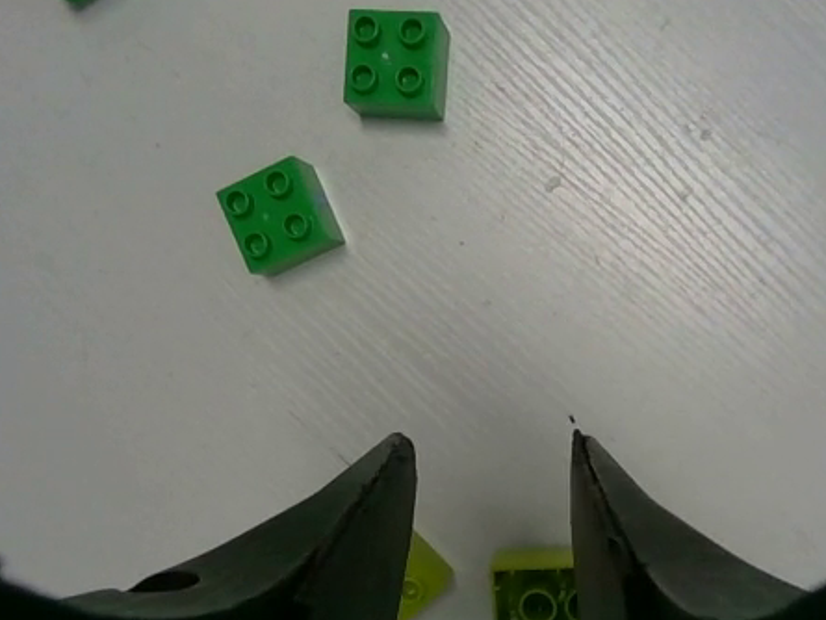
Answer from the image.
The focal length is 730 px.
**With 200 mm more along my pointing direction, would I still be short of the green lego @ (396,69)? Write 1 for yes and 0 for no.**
0

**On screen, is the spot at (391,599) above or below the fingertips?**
below

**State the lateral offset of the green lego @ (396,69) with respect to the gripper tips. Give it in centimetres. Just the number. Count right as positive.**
-3.7

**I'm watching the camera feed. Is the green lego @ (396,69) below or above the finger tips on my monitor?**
above

